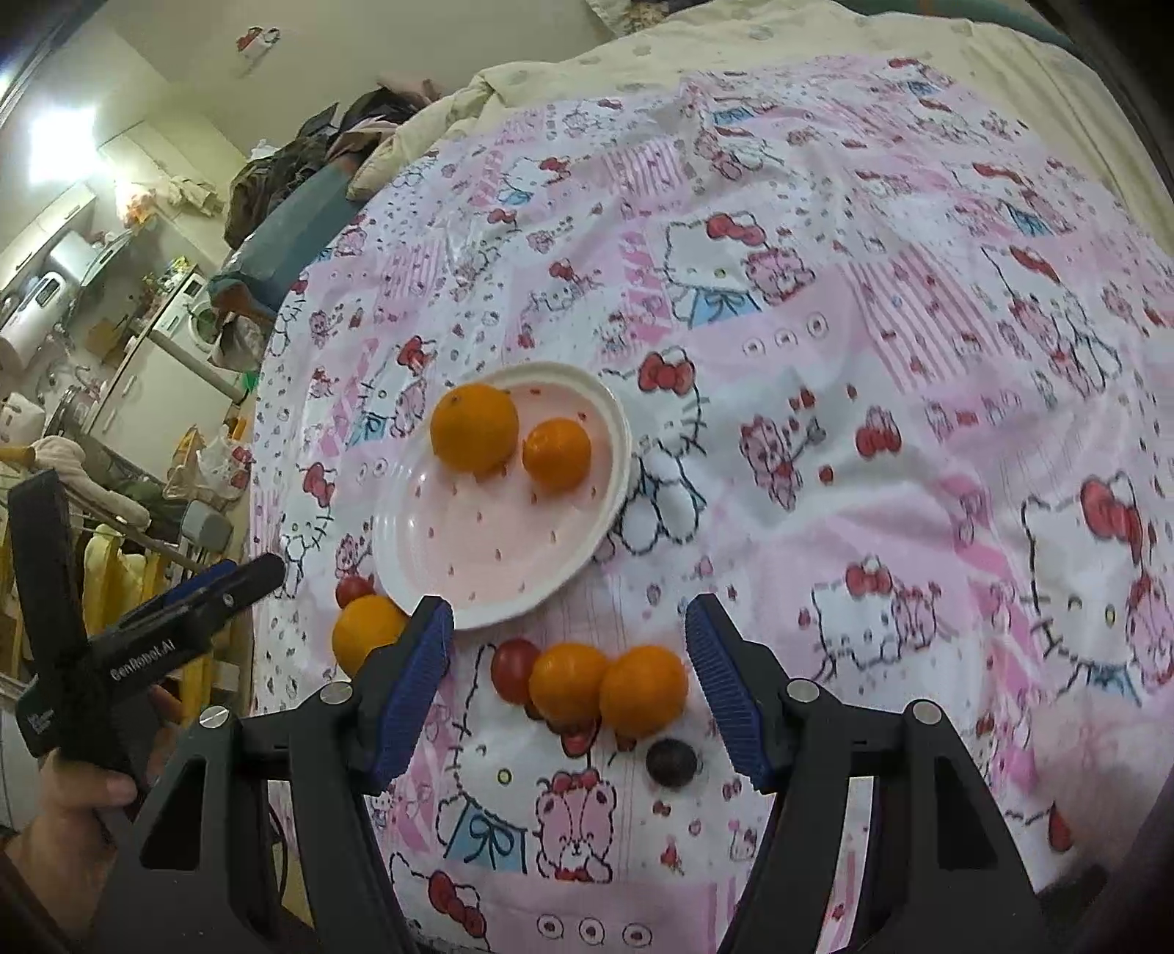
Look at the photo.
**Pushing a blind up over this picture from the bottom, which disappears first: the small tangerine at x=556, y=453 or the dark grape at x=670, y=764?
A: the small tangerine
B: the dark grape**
B: the dark grape

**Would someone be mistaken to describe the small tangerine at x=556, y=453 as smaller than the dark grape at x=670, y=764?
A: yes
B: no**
A: yes

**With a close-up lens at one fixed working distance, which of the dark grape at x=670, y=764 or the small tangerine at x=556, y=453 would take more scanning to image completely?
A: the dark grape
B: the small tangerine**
B: the small tangerine

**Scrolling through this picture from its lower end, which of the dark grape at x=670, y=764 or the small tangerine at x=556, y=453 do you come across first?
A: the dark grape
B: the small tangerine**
A: the dark grape

